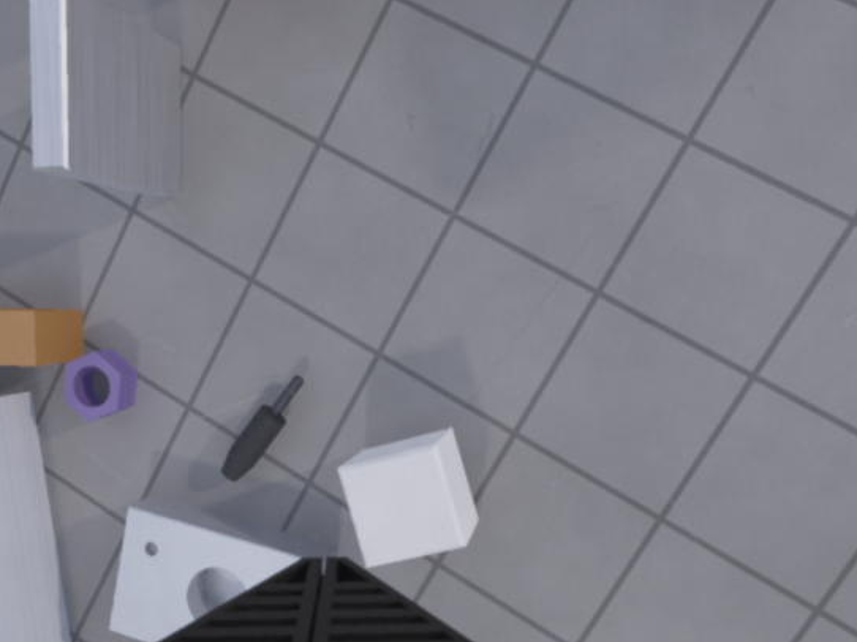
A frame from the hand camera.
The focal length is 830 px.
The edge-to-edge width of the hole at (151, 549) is 0.4 cm.
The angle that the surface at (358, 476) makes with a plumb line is 89 degrees.
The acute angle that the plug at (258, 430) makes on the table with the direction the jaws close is 51 degrees.
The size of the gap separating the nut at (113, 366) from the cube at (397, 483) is 7.6 cm.
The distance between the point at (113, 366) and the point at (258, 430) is 5.1 cm.
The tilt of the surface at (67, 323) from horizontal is 90 degrees.
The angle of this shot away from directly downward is 11 degrees.
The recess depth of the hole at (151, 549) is 0.3 cm.
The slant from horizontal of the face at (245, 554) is 0 degrees.
